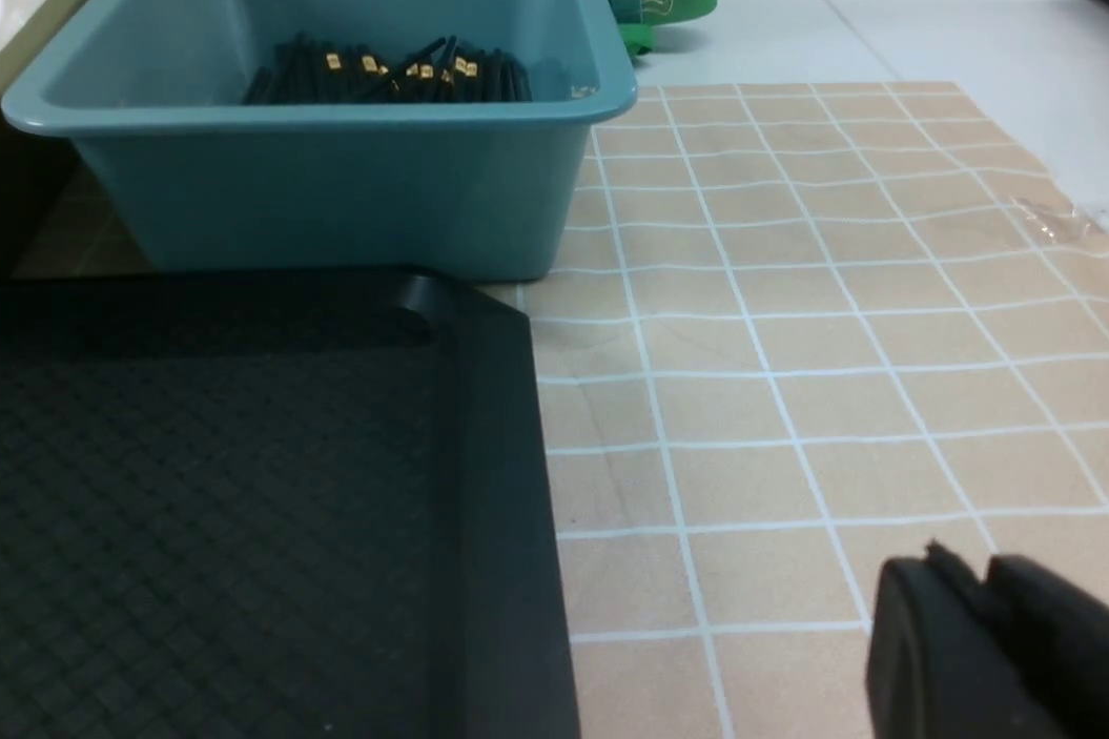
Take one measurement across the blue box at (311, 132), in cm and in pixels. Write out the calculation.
Physical size ≈ 19.9 cm
Edges: (26, 132), (588, 132)
Size in the image = 588 − 26 = 562 px
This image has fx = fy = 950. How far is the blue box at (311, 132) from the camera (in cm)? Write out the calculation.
Distance = focal length × physical size ÷ size in the image = 950 × 19.9 ÷ 562 = 33.6 cm
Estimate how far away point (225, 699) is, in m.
0.258
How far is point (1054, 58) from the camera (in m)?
0.706
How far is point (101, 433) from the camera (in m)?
0.338
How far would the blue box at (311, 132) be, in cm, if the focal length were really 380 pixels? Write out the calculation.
Distance = focal length × physical size ÷ size in the image = 380 × 19.9 ÷ 562 = 13.5 cm
